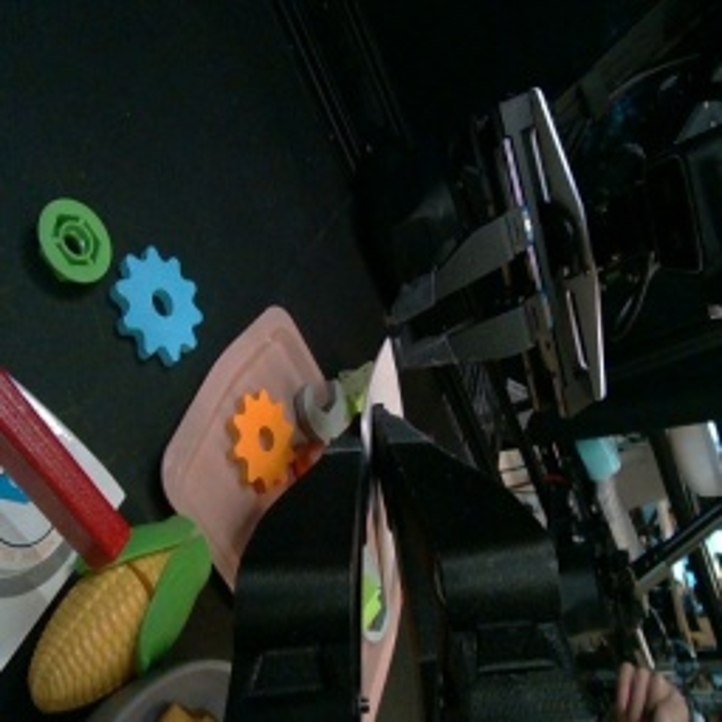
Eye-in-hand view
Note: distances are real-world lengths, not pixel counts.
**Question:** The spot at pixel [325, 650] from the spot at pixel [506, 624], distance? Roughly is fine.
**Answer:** 3 centimeters

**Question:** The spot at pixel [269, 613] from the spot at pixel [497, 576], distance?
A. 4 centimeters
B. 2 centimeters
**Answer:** A

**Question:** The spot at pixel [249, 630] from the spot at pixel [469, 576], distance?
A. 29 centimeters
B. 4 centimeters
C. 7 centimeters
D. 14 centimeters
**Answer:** B

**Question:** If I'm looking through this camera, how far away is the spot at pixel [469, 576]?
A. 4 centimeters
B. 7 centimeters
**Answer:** B

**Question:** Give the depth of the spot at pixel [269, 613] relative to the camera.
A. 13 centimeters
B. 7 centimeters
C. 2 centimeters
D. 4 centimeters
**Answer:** B

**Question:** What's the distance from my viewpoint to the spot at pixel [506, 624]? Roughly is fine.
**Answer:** 7 centimeters

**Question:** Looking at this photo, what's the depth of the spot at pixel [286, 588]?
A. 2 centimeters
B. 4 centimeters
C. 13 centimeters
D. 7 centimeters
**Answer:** D

